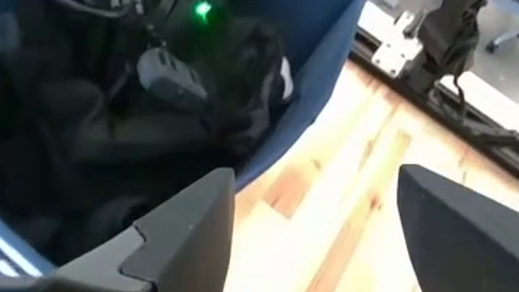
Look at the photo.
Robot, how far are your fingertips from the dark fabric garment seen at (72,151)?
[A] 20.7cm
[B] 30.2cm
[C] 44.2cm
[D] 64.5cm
B

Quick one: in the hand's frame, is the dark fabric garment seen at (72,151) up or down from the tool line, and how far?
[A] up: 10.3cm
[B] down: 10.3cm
B

